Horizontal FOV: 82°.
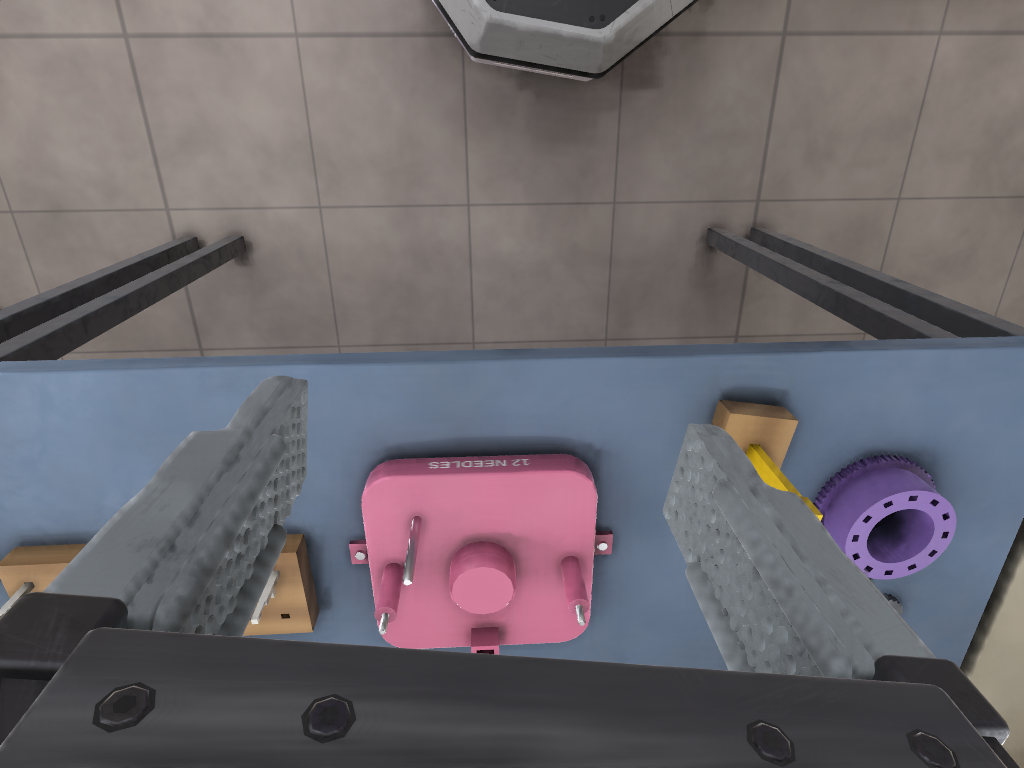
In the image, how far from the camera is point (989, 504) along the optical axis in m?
0.574

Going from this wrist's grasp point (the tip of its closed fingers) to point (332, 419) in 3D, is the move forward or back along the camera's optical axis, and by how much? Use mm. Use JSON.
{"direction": "forward", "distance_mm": 350}

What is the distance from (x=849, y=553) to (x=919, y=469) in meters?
0.102

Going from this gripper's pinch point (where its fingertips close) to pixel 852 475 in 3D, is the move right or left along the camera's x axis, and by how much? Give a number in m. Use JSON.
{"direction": "right", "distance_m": 0.315}

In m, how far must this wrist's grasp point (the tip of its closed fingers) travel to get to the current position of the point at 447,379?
0.344

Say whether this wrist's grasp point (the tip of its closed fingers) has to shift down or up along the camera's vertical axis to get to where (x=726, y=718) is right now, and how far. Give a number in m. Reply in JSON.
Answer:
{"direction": "down", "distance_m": 0.018}

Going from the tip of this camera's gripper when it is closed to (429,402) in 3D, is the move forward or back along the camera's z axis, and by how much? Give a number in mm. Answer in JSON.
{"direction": "forward", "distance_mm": 348}

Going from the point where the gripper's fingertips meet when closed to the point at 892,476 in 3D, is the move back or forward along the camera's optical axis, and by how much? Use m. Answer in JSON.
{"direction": "forward", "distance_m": 0.374}

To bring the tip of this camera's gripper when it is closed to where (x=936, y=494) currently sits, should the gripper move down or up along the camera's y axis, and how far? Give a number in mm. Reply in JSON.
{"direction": "down", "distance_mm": 78}

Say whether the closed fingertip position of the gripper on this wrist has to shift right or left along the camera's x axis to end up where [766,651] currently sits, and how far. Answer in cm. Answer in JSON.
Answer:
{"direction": "right", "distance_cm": 5.0}

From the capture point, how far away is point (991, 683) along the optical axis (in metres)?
0.682

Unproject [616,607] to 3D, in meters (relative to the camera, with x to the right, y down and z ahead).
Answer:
(0.107, 0.229, 0.606)

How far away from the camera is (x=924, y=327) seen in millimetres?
656

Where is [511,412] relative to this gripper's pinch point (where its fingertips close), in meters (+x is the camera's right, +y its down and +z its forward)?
(0.003, 0.008, 0.355)

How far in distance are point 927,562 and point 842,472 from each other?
0.110 metres

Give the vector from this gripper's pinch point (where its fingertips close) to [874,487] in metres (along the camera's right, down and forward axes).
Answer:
(0.324, 0.074, 0.369)

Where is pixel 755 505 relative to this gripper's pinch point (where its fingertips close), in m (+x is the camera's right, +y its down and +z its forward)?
(0.053, 0.008, -0.033)

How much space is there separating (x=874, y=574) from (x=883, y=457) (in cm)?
10.8

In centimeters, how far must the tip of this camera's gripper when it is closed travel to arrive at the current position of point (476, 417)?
35.7

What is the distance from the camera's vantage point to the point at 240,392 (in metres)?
0.488
